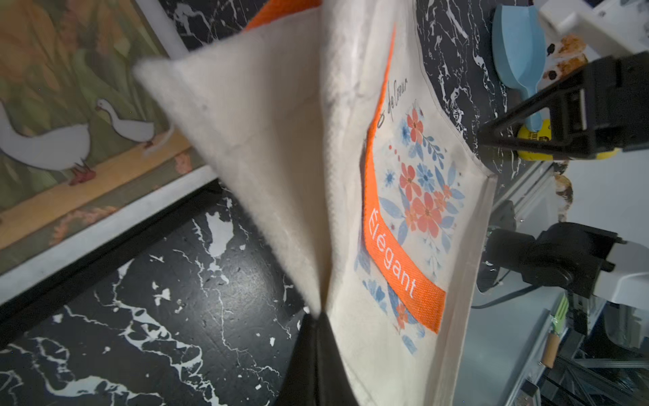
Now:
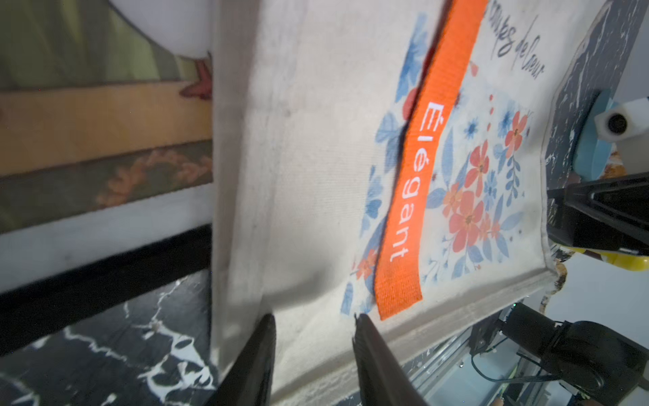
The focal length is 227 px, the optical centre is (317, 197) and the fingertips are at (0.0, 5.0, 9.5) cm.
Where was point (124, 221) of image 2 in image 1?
[63, 249]
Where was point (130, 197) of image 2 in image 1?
[63, 238]
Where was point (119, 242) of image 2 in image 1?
[64, 259]
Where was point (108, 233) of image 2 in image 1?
[57, 257]
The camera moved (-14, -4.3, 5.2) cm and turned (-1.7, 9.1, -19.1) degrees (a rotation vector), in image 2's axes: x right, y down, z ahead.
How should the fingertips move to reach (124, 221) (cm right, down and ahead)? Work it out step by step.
Same point in image 1: (63, 249)
Lens distortion: small
With the camera's turn undone = (63, 249) rotated by (1.7, -9.1, 19.1) degrees = (-39, 141)
Disparity in x = -39 - 124 = -163 px
Pixels from centre = -39 - 317 = -356 px
Depth = (focal length * move right - pixels from centre * move ahead) / disparity = (227 * (-14) - (-356) * 5.2) / (-163) = (-3178 - (-1851.2)) / (-163) = -1326.8 / (-163) = 8.1 cm
Right of the camera = (x - centre x) * depth / focal length = (124 - 317) * 8.1 / 227 = -6.9 cm
Down from the camera = (y - centre y) * depth / focal length = (221 - 197) * 8.1 / 227 = 0.9 cm
Offset = (right, down, depth) - fingertips = (-6.9, 0.9, 8.1) - (0.0, 5.0, 9.5) = (-6.9, -4.1, -1.4) cm
If I closed now, would that point be between the fingertips? no
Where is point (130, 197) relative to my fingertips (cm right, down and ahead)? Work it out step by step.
Same point in image 1: (63, 238)
Lens distortion: small
With the camera's turn undone = (63, 238) rotated by (1.7, -9.1, 19.1) degrees = (-35, 128)
Disparity in x = -35 - 130 = -165 px
Pixels from centre = -35 - 317 = -352 px
Depth = (focal length * move right - pixels from centre * move ahead) / disparity = (227 * (-14) - (-352) * 5.2) / (-165) = (-3178 - (-1830.4)) / (-165) = -1347.6 / (-165) = 8.2 cm
Right of the camera = (x - centre x) * depth / focal length = (130 - 317) * 8.2 / 227 = -6.8 cm
Down from the camera = (y - centre y) * depth / focal length = (197 - 197) * 8.2 / 227 = 0.0 cm
Offset = (right, down, depth) - fingertips = (-6.8, 0.0, 8.2) - (0.0, 5.0, 9.5) = (-6.8, -5.0, -1.3) cm
If I closed now, would that point be between the fingertips? no
